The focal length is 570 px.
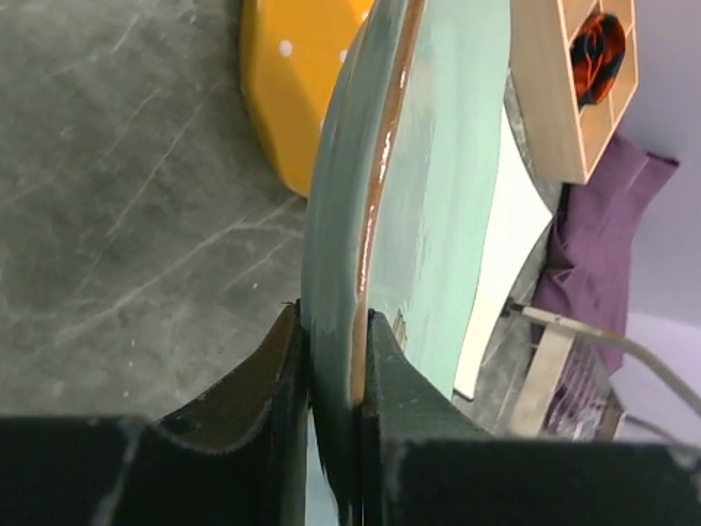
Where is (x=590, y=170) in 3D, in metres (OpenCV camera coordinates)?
(0.241, -0.093, 0.563)

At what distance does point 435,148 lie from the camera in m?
0.201

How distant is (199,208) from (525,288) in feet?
1.444

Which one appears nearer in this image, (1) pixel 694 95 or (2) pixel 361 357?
(2) pixel 361 357

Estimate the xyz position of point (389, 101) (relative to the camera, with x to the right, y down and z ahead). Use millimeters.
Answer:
(8, -33, 115)

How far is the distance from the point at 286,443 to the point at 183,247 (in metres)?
0.213

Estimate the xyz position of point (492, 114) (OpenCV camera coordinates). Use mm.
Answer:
(57, -60, 227)

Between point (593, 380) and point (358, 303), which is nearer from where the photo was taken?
point (358, 303)

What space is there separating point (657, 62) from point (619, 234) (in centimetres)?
22.5

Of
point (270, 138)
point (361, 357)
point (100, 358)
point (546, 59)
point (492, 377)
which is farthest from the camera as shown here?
point (492, 377)

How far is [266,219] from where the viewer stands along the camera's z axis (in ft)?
1.068

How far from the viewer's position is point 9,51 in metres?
0.212

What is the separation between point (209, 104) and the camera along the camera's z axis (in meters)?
0.281

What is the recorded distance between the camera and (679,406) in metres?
0.891

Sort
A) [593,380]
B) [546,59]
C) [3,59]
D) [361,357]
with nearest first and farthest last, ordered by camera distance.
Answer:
[361,357] → [3,59] → [546,59] → [593,380]

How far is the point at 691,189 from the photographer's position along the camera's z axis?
0.737 metres

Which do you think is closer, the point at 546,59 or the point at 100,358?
the point at 100,358

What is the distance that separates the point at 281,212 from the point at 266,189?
0.018m

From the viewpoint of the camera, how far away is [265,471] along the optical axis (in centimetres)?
7.5

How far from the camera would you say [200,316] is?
1.005ft

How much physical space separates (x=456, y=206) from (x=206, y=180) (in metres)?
0.131

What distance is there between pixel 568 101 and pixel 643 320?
2.177 ft

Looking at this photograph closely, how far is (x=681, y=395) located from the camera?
478 millimetres
